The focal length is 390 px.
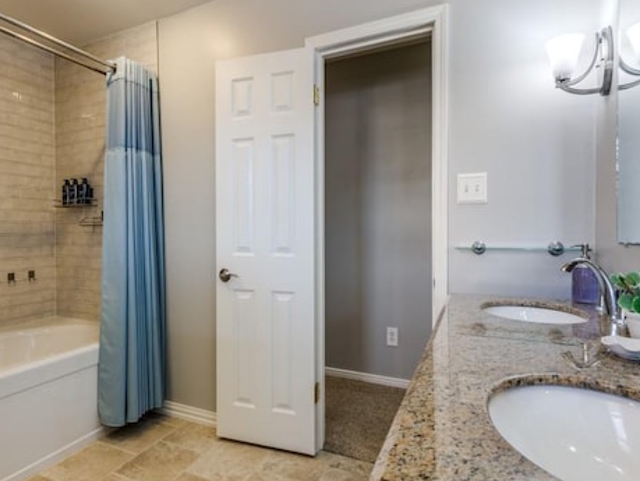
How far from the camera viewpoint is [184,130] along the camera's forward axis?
7.34 feet

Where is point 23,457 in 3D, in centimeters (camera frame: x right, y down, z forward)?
(-138, 100, 167)

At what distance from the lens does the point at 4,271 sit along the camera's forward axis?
7.79 feet

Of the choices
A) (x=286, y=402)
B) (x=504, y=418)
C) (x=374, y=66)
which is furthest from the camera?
(x=374, y=66)

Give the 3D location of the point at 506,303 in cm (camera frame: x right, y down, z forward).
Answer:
(69, 23, 151)

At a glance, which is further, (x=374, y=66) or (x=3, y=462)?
(x=374, y=66)

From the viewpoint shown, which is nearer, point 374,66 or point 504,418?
point 504,418

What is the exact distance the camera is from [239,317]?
6.76 ft

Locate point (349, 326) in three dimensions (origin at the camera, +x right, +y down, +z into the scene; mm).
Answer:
(206, 650, 2949)

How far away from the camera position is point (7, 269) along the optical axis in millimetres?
2388

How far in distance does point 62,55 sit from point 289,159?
4.25 ft

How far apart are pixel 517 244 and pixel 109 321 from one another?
2035mm

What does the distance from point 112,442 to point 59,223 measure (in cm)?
160

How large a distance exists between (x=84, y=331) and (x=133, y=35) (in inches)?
77.7

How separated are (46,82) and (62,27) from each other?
0.49m

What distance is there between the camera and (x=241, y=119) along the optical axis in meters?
2.01

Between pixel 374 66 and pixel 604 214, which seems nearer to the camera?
pixel 604 214

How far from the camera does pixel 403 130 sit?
2748 mm

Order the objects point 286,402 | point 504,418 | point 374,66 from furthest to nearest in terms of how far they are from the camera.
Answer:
point 374,66
point 286,402
point 504,418

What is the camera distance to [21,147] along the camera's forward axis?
246cm

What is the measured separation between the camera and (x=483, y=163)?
5.51ft

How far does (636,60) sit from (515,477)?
1280 mm

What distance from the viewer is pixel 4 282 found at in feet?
7.79
